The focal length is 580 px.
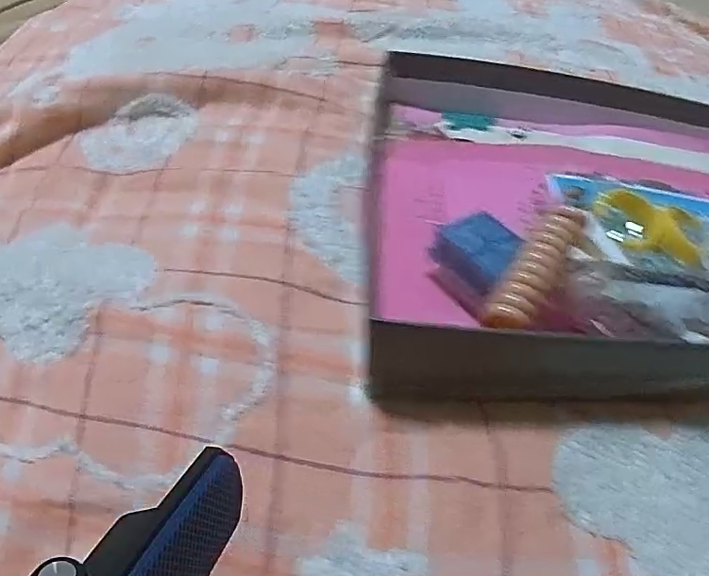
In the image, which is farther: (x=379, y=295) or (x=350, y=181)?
(x=350, y=181)

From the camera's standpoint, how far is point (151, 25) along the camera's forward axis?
0.472 meters

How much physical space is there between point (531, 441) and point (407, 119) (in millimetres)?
223

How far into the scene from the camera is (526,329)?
0.630ft

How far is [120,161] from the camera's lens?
31.3cm

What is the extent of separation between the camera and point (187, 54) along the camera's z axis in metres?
0.417

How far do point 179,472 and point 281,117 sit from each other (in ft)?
0.736

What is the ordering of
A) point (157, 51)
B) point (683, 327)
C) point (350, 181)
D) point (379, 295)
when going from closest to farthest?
point (683, 327)
point (379, 295)
point (350, 181)
point (157, 51)

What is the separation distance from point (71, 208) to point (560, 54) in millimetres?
414

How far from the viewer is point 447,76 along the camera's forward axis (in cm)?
34.9

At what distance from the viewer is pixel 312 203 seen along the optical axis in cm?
28.6

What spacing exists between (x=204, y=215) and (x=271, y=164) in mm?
51

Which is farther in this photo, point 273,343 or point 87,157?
point 87,157

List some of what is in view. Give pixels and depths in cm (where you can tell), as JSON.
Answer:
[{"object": "peach blanket", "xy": [96, 356], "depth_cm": 21.1}, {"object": "orange coil hair tie", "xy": [536, 272]}, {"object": "grey tray", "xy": [625, 370], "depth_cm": 19.2}, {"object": "blue box", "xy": [472, 247], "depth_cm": 23.0}, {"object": "orange plaid blanket", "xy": [115, 413], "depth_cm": 19.7}, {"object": "wide bed", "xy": [3, 6]}]

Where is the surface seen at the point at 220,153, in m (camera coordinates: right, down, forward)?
(-0.077, -0.074, 0.315)

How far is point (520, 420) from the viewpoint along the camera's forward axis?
20.5 cm

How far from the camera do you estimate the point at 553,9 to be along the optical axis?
23.16 inches

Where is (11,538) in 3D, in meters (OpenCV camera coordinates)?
(-0.125, 0.084, 0.164)
